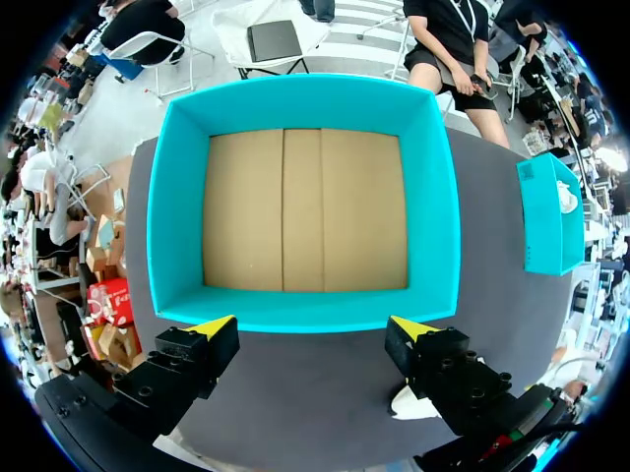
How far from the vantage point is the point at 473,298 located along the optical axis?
1.118 feet

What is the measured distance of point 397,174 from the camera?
0.334 meters

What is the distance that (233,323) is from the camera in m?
0.103

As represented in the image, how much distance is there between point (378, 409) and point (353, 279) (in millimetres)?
328

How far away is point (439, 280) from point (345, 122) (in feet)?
0.934

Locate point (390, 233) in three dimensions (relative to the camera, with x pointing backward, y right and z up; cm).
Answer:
(-33.3, 12.9, 1.2)

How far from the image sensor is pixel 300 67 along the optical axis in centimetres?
110.5

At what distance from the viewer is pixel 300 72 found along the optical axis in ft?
3.627

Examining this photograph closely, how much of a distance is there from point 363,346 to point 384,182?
295 mm

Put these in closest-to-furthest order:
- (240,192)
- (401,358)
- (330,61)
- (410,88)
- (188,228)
(401,358), (410,88), (188,228), (240,192), (330,61)

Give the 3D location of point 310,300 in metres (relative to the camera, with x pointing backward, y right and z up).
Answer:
(-0.289, -0.004, -0.085)

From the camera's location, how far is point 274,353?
33.5 centimetres

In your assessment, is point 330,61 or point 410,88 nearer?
point 410,88

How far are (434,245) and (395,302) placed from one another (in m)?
0.095

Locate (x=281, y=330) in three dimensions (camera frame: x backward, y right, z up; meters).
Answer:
(-0.197, -0.033, -0.092)

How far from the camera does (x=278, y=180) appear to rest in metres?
0.330

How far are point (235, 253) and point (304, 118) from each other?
0.251m

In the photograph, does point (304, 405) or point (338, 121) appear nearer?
point (338, 121)

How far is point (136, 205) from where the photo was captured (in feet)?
1.085

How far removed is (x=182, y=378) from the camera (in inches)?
1.91

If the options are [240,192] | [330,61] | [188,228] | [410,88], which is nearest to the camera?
[410,88]

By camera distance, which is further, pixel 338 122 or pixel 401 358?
pixel 338 122

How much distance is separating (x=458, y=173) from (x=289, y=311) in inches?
16.11
